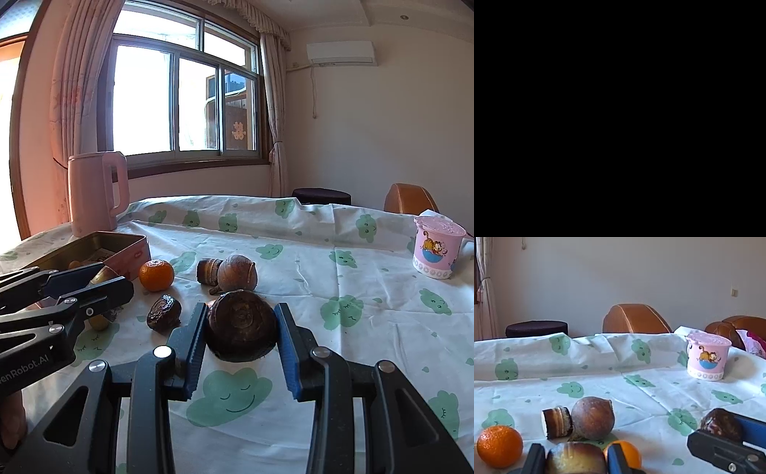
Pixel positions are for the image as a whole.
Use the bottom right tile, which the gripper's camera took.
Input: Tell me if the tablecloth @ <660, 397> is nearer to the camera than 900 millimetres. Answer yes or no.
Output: Yes.
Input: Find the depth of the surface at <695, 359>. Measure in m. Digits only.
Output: 0.485
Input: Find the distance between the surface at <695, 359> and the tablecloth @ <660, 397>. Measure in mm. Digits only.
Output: 159
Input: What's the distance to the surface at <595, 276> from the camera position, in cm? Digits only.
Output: 247.8
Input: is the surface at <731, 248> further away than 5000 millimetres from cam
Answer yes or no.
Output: No.
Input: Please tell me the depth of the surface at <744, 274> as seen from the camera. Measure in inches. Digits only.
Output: 104.6
